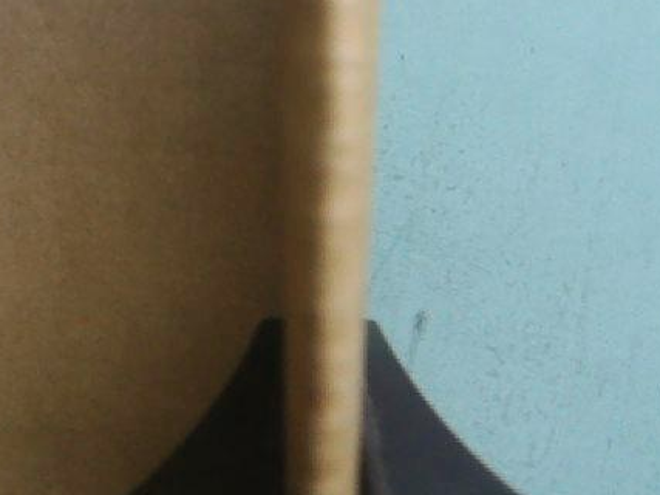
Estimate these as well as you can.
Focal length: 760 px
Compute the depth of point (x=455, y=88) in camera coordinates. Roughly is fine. 17 in
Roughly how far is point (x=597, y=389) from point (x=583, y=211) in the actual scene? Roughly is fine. 4 in
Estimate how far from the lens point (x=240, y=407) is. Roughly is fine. 4 in
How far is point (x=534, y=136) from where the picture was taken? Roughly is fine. 17 in
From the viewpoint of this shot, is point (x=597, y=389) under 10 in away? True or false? false
